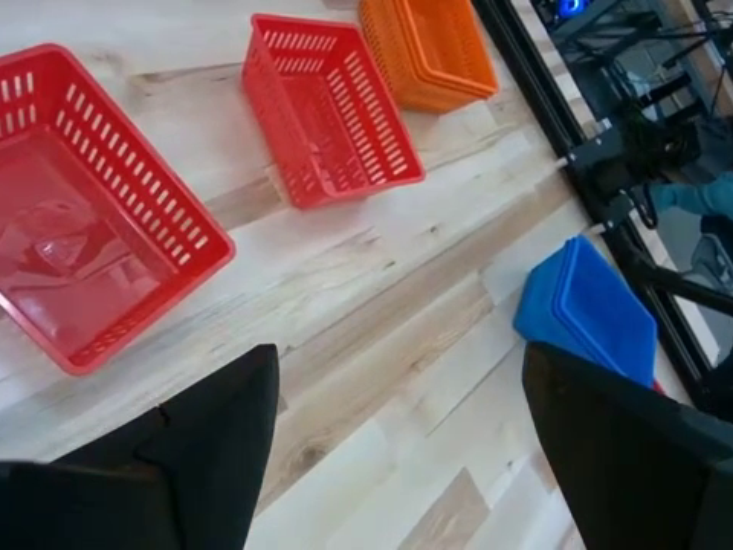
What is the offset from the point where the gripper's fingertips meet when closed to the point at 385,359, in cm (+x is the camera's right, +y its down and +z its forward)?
(0.8, 5.1, 30.7)

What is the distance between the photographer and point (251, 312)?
1.165 feet

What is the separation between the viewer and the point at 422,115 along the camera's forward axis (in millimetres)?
561

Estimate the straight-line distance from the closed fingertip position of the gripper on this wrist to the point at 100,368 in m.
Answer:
0.243

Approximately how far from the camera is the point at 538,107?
2.431 ft

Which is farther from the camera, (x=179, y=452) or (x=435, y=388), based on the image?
(x=435, y=388)

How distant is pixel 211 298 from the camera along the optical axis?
0.339 m

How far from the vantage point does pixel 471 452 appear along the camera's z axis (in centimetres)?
44.2

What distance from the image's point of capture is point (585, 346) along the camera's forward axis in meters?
0.494

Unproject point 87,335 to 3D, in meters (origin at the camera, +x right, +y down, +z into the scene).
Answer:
(-0.164, 0.036, 0.286)

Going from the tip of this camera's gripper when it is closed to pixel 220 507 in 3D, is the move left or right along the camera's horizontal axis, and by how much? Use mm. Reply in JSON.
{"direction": "left", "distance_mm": 30}

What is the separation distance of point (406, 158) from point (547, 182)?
337 millimetres

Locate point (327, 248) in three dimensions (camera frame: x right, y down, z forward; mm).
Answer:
(-33, -22, 416)

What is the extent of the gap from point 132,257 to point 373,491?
0.786 feet

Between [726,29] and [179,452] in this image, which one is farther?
[726,29]

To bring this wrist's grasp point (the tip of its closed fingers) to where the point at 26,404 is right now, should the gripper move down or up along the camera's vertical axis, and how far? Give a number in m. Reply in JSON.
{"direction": "down", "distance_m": 0.049}

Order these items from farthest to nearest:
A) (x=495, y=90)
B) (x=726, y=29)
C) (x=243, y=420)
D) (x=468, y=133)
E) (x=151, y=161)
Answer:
(x=726, y=29) > (x=468, y=133) > (x=495, y=90) > (x=151, y=161) > (x=243, y=420)

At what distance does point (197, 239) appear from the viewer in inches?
12.04

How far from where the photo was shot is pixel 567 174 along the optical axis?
736mm

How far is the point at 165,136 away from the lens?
35.8cm

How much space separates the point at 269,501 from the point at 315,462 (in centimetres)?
4.2

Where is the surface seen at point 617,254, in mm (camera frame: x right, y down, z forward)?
(376, -31, 747)

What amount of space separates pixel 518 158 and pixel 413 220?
0.253m

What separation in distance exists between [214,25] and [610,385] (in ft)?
1.444

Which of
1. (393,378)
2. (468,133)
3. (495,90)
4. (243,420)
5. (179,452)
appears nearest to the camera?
(179,452)

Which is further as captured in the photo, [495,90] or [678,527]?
[495,90]

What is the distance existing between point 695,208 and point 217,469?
294.9 cm
